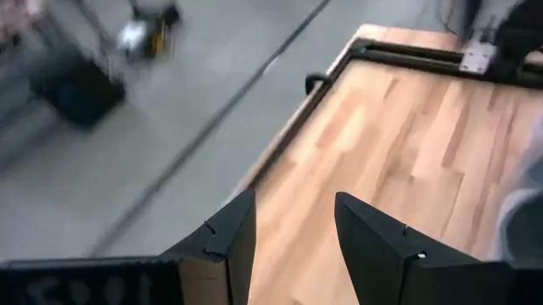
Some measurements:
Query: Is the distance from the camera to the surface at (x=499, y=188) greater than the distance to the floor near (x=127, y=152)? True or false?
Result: False.
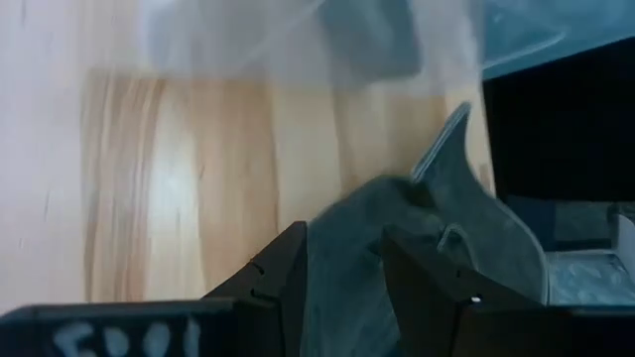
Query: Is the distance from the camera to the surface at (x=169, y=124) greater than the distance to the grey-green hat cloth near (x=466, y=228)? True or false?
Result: False.
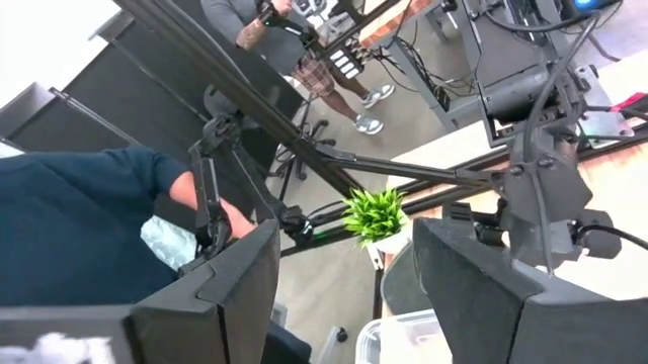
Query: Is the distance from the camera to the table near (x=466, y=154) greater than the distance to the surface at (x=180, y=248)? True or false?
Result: False.
